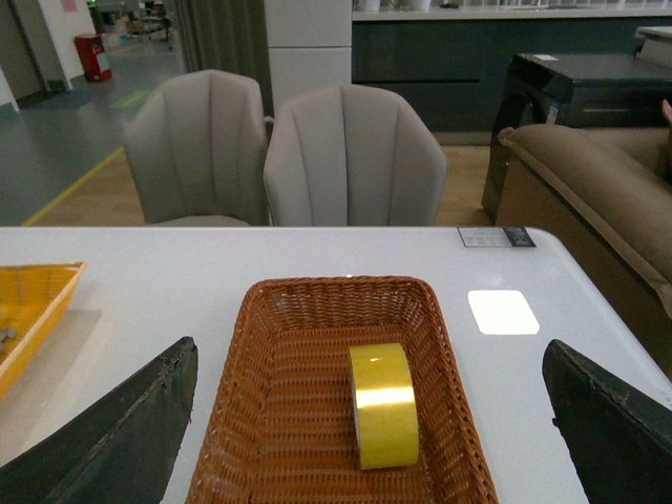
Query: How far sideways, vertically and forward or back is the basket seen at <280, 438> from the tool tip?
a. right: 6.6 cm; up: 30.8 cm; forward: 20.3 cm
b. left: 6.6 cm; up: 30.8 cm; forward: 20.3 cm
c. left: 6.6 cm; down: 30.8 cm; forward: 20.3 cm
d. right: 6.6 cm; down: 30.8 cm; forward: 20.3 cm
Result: c.
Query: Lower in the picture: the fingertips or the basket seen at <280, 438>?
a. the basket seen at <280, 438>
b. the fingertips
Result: a.
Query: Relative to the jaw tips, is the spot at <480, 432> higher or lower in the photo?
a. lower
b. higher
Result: a.
